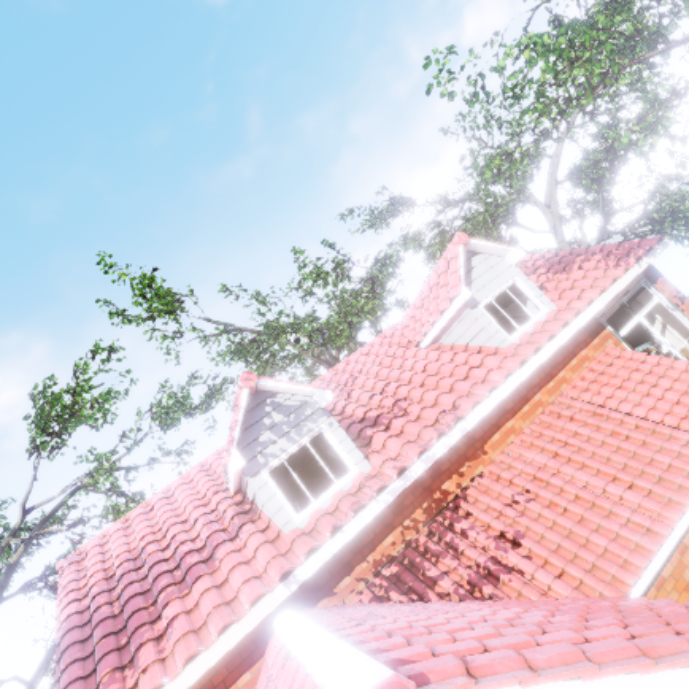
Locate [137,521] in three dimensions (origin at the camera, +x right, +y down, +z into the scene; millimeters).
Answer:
(-4810, 4078, 12265)

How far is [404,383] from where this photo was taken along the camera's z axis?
12252mm

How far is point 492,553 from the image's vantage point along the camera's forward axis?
8560 millimetres

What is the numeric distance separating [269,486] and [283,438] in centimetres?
87

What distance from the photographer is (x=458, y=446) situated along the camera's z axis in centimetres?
1015

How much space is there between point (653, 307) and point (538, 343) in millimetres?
5236

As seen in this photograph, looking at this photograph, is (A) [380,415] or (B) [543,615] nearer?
(B) [543,615]

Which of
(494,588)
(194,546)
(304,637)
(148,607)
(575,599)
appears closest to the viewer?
(304,637)

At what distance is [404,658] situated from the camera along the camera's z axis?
352 centimetres

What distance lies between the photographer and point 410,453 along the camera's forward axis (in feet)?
30.7

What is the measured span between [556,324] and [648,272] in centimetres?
409

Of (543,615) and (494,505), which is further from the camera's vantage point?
(494,505)

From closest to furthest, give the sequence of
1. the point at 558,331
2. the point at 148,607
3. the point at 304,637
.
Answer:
the point at 304,637, the point at 148,607, the point at 558,331

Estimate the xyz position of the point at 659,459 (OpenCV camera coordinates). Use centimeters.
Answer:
(537, 193, 873)

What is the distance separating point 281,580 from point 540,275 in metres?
10.4

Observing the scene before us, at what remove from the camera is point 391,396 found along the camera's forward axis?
39.2 ft

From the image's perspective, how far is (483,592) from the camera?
8.01 meters

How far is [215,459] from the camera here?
528 inches

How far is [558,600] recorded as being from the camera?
274 inches

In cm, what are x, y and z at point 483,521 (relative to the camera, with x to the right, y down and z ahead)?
(243, 305, 908)

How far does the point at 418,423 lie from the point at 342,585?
318cm

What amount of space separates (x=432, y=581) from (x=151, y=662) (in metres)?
4.34
